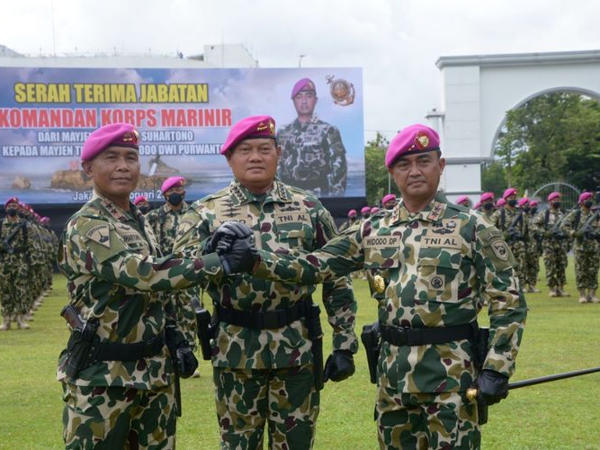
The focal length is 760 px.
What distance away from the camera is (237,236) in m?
3.43

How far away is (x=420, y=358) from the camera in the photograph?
3.54 m

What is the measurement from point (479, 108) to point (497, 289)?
2398 cm

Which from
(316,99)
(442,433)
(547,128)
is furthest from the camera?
(547,128)

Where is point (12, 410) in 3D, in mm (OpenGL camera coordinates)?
(-2657, -1715, -7039)

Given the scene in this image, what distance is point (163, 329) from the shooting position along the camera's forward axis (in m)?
3.80

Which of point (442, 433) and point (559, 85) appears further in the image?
point (559, 85)

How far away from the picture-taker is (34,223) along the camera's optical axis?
17.4m

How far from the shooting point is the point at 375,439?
19.2ft

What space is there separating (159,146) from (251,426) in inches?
898

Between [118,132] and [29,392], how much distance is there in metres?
4.95

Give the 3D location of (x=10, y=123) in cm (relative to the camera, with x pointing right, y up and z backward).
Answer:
(-967, 338, -2547)

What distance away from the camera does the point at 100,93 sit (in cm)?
2594

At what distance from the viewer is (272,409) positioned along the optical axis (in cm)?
399

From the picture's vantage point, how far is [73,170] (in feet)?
83.4

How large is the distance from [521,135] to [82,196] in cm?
2480

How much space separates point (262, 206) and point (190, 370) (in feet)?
3.17

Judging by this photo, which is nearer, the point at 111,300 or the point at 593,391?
the point at 111,300

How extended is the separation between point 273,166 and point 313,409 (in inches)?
52.4

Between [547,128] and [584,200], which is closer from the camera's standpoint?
[584,200]

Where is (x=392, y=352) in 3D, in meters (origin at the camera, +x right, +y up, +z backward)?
(0.44, -0.61, -3.65)

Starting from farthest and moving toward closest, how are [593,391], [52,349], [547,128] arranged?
1. [547,128]
2. [52,349]
3. [593,391]

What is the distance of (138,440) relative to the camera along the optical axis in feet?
12.1
